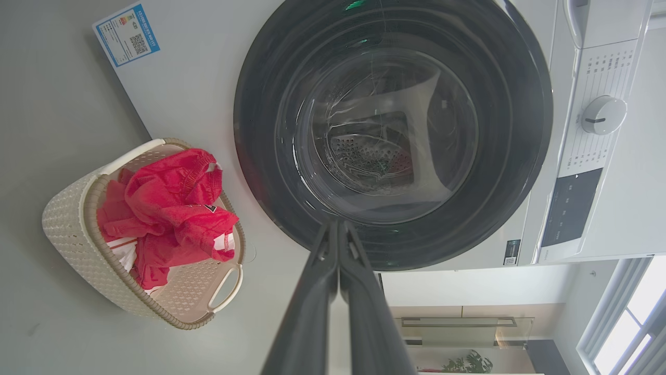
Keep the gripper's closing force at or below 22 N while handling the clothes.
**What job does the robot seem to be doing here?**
Doing the laundry with a washing machine.

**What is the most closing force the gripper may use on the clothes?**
The gripper may use at most 22 N of closing force.

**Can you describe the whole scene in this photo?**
The view is turned sideways and shows a white front-loading machine with a big round dark-rimmed door, a knob and a dark display panel. A light-colored basket holding red fabric sits nearby, and dark gripper fingers reach in from the edge of the photo. A window and a green plant can be seen in the background.

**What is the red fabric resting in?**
The red fabric is in a light-colored basket with handles.

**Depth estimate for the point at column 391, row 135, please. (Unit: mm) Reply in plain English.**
Maybe 438 millimetres.

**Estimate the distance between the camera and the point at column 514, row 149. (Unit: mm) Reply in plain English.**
The point at column 514, row 149 sits about 360 millimetres away.

